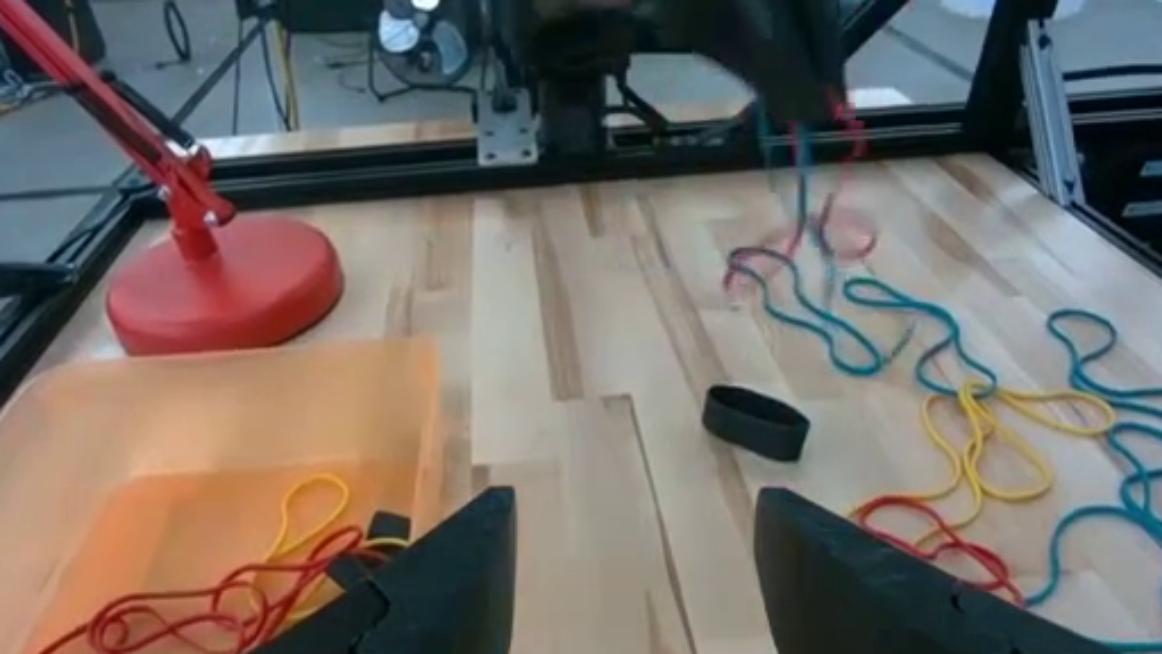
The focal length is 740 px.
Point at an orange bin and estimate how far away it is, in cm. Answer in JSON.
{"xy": [114, 493], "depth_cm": 35.9}
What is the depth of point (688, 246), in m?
0.53
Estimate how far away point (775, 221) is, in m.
0.56
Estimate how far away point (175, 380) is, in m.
0.35
